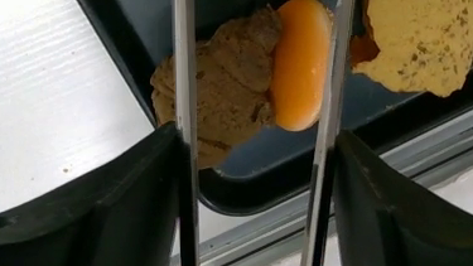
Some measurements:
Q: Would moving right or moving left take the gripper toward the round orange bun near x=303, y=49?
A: Right.
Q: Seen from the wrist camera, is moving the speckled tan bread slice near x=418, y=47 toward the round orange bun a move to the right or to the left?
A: Left.
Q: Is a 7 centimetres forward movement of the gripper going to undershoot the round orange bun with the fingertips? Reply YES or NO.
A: YES.
